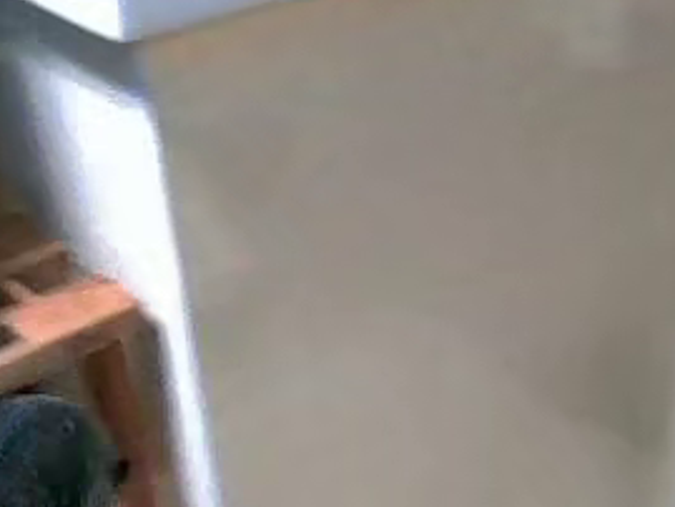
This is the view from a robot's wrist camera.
For this image, determine the depth of the spot at (397,31). Use centimetres. No need to be exact.

~40 centimetres.

Distance of the spot at (214,468) relative to the spot at (156,309) (centimetres)? No need to be exact.

~8 centimetres.

So how far away from us is the spot at (156,309) in this picture (centimetres)? No need to be exact.

~42 centimetres.

How far away from the viewer does the spot at (111,292) sit (centimetres)? No need to be exact.

~44 centimetres.

How far would I have to move to get from the spot at (139,149) to the spot at (397,31) in a straight line (centimetres)? No need to be exact.

~11 centimetres.

From the camera, how far is the spot at (314,99) (centimetres)? No need to be exact.

~39 centimetres.

